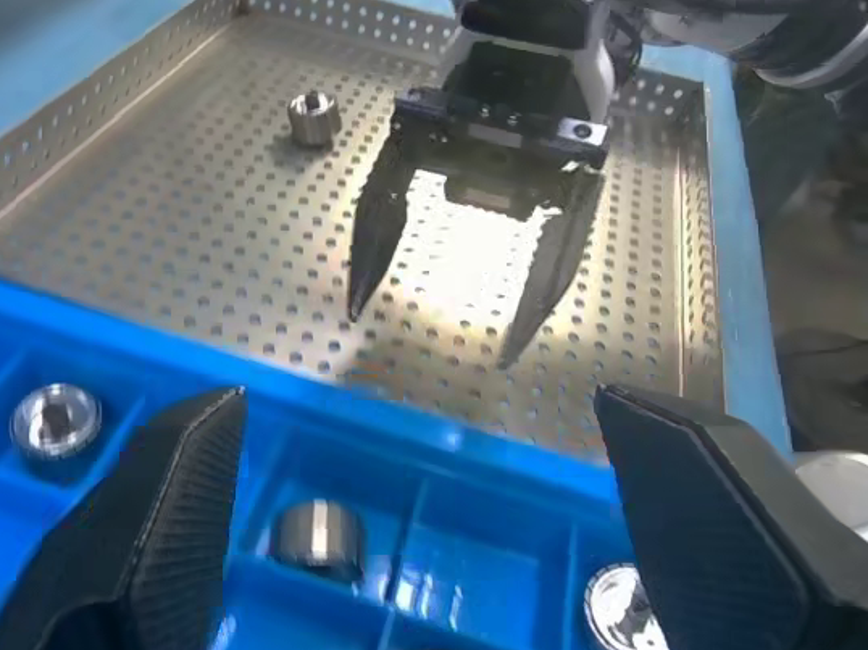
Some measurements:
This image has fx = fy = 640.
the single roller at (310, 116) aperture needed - 3 centimetres
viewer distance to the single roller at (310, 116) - 42 centimetres
